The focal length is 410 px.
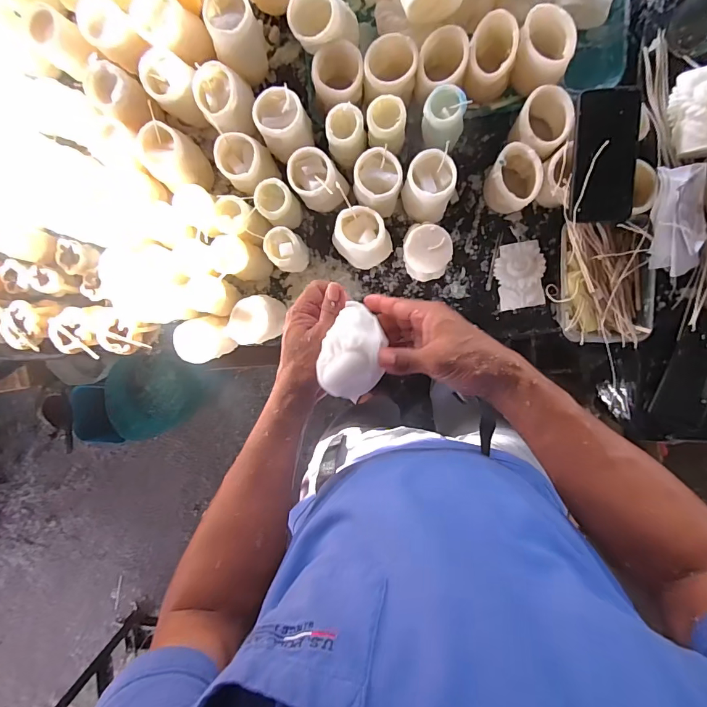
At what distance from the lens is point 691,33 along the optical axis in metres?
0.499

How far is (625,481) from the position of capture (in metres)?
0.348

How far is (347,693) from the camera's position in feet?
0.627

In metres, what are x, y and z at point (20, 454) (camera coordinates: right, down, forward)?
(-1.150, 0.350, 1.421)

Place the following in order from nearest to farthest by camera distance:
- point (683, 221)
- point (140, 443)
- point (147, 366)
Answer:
point (683, 221), point (147, 366), point (140, 443)

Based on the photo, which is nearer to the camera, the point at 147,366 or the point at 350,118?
the point at 350,118

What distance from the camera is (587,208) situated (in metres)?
0.520

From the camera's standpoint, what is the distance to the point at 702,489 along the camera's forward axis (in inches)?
52.07

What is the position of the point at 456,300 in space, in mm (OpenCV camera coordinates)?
(159, -83, 639)

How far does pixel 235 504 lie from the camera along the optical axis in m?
0.397

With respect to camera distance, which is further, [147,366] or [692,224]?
[147,366]

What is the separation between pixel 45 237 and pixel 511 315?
0.714 metres

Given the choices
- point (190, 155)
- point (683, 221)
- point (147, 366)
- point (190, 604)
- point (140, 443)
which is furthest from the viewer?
point (140, 443)

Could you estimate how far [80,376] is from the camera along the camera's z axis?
121.9 cm

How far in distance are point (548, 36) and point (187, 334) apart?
1.976 ft

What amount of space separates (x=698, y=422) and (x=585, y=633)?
528 millimetres

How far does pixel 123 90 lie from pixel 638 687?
2.513ft

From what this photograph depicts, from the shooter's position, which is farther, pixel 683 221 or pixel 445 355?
pixel 683 221

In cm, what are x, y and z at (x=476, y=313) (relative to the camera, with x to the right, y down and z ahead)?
(19.0, -6.2, 63.8)

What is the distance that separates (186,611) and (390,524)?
0.201 metres

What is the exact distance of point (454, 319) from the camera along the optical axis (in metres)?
0.390

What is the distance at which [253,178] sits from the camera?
0.567 m

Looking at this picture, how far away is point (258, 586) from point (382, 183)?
0.490 m
